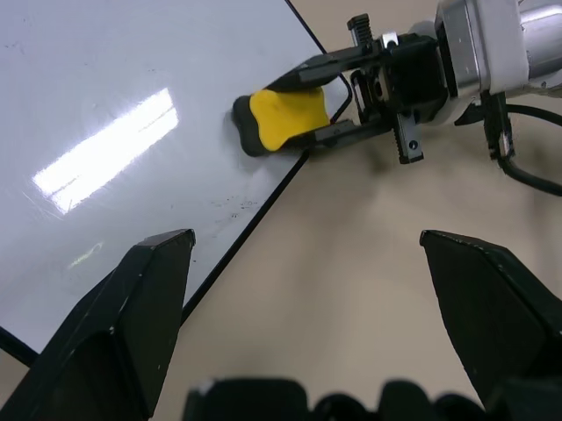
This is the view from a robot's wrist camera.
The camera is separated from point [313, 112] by 219 mm.
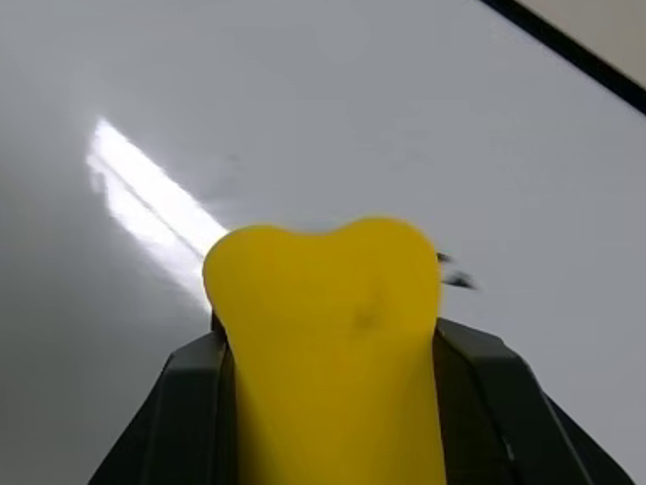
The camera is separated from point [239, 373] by 90 mm.
